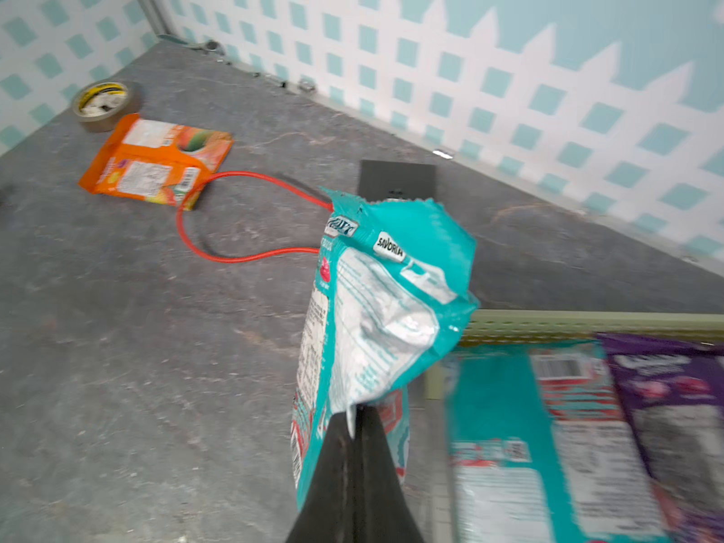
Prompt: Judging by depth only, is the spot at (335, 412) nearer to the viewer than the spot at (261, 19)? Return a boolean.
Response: true

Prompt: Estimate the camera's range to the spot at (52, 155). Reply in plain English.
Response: The range from the camera to the spot at (52, 155) is 0.450 m.

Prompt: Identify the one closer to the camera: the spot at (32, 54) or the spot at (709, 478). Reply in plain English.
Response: Depth-wise, of the spot at (32, 54) and the spot at (709, 478), the nearer is the spot at (709, 478).

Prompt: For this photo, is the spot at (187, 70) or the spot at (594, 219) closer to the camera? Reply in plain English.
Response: When the spot at (187, 70) and the spot at (594, 219) are compared by distance to the camera, the closer is the spot at (594, 219).

